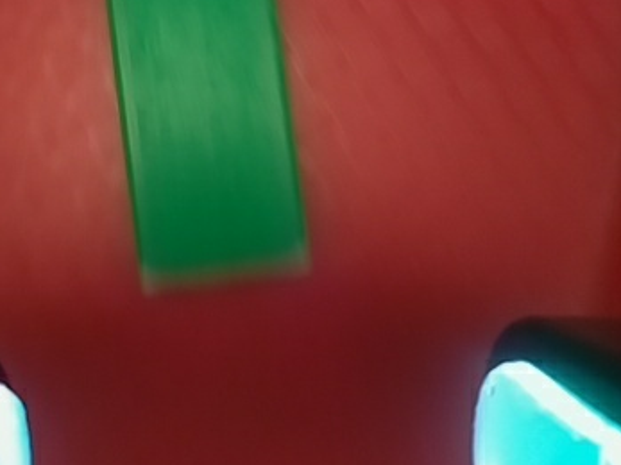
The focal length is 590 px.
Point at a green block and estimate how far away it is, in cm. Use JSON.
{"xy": [206, 118], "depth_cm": 11.3}
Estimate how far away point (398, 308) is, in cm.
12.5
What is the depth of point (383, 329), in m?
0.125
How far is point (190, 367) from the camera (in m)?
0.123
